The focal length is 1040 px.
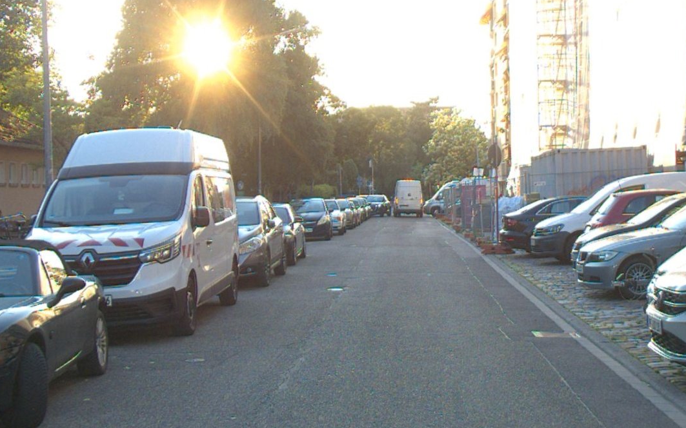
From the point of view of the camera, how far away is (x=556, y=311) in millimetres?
14574

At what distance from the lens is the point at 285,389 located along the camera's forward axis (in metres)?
8.53

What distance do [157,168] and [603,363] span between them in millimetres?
6088

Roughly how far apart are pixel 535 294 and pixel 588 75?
2605 cm

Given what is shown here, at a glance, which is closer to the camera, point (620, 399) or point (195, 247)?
point (620, 399)

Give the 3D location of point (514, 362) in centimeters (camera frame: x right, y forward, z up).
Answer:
(166, 1000, -137)

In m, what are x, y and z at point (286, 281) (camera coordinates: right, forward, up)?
(-1.07, 20.04, -1.23)

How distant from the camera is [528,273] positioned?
20936mm

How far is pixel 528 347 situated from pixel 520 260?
13.7 m

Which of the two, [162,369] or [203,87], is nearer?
[162,369]

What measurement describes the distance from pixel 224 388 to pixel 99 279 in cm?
195

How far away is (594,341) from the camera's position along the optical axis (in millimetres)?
11579

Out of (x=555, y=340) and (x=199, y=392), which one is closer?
(x=199, y=392)

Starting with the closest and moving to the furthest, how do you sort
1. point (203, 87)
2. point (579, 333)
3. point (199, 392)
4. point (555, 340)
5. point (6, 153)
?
point (199, 392) < point (555, 340) < point (579, 333) < point (6, 153) < point (203, 87)

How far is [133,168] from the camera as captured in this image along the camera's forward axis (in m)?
13.1

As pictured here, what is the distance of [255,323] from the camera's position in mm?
13412

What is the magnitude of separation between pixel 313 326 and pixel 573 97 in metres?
35.2

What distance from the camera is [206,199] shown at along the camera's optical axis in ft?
44.4

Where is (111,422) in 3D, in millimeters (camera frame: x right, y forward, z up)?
(-1611, 7441, -1388)

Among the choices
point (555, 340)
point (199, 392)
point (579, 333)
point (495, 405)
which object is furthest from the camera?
point (579, 333)

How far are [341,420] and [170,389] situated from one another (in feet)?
6.55

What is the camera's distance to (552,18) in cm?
4765

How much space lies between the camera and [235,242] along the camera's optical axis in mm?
15557
